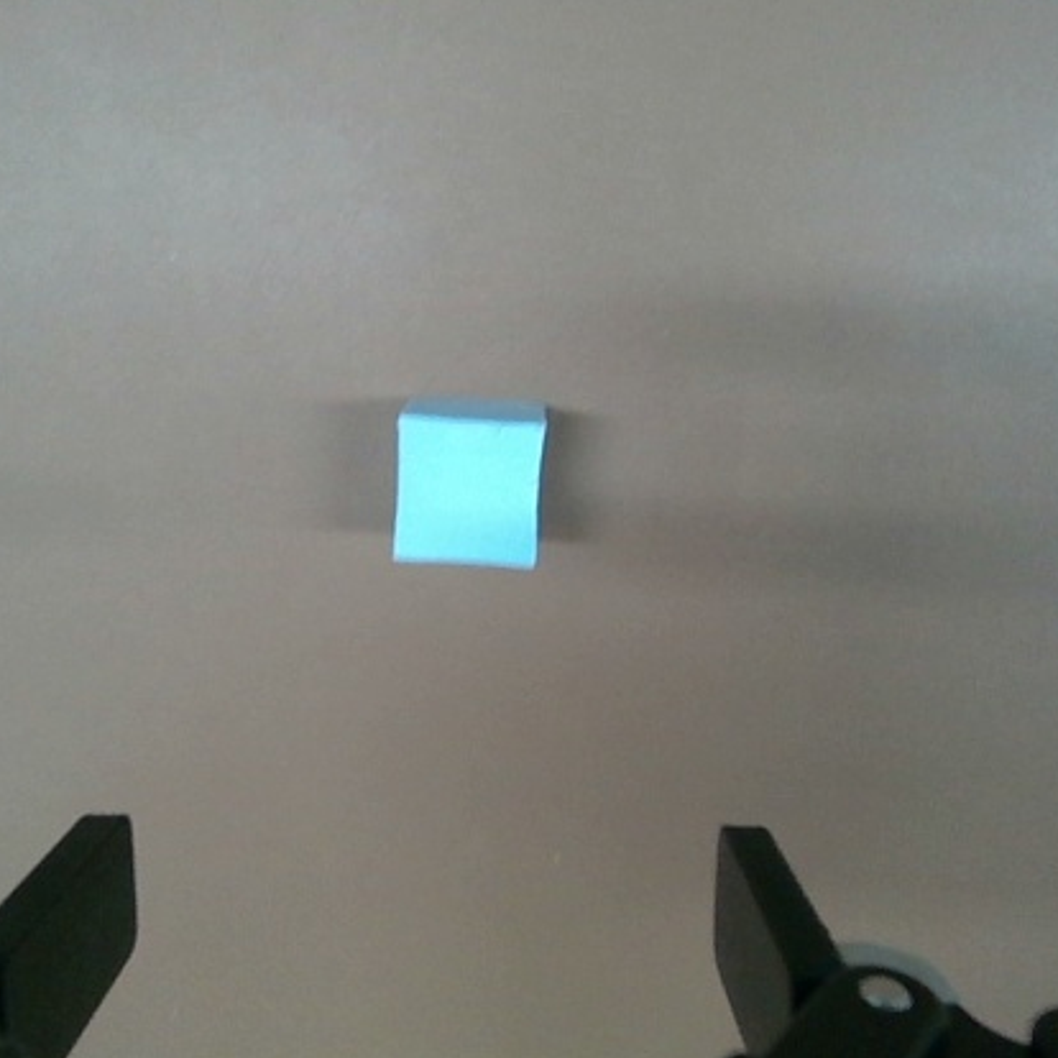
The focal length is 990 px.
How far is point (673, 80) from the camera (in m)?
0.412
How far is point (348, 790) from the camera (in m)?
0.496
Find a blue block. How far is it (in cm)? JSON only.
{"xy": [471, 456], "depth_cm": 39.1}
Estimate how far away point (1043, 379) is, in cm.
43.6
